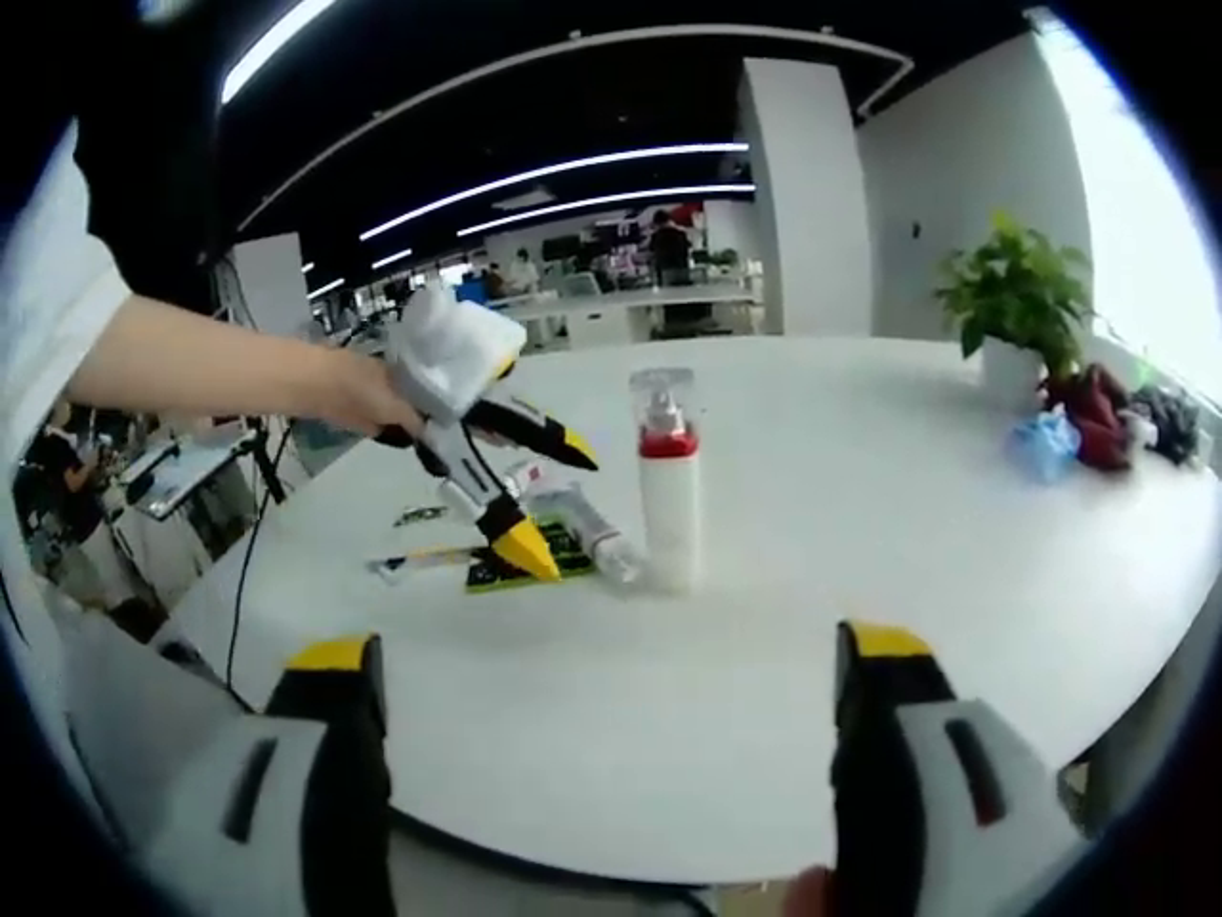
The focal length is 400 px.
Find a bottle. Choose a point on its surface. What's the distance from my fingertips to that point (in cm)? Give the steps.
Where the fingertips would meet: pixel (640, 619), depth ≈ 12.8 cm
Bottle: pixel (669, 440), depth ≈ 24.4 cm
Ahead = object depth - fingertip depth = 24.4 - 12.8 = 11.6 cm
Right of the fingertips ≈ 2.7 cm
Down from the fingertips ≈ -6.5 cm
Total distance = √(ahead² + right² + down²) = √(11.6² + 2.7² + (-6.5)²) = 13.6 cm
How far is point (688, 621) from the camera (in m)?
0.268
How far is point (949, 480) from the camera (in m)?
0.339
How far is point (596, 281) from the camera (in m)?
3.501
